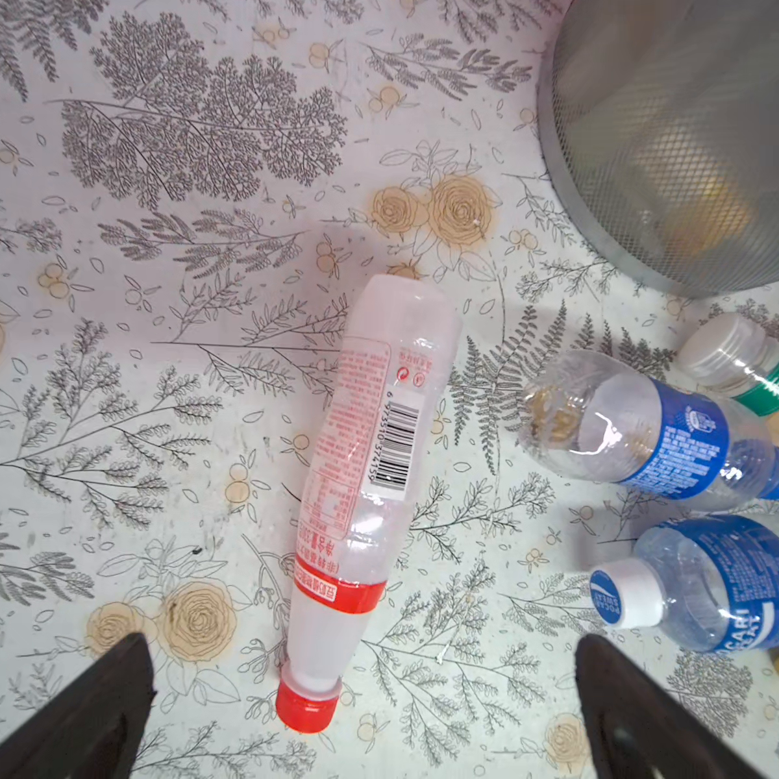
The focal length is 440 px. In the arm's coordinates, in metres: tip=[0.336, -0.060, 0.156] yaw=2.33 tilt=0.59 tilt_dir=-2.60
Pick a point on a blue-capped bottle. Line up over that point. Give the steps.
Blue-capped bottle: pixel (612, 426)
Going straight down, the gripper lands at: (330, 558)
Error right in the image ≈ 0.136 m
Error up in the image ≈ 0.054 m
Image right, in the arm's axes = (cos(yaw), sin(yaw)) = (cos(2.33), sin(2.33)) = (-0.688, 0.725)
Image up, in the arm's axes = (-sin(yaw), cos(yaw)) = (-0.725, -0.688)
Move = error right * image right + error up * image up = 0.136 * (-0.688, 0.725) + 0.054 * (-0.725, -0.688) = (-0.133, 0.061) m
Goal = tip + move = (0.336, -0.060) + (-0.133, 0.061) = (0.203, 0.001) m
Length of the move = sqrt((-0.133)^2 + 0.061^2) = 0.146 m
Lined up to begin with (within 0.02 m)? 0.146 >= 0.02, so no
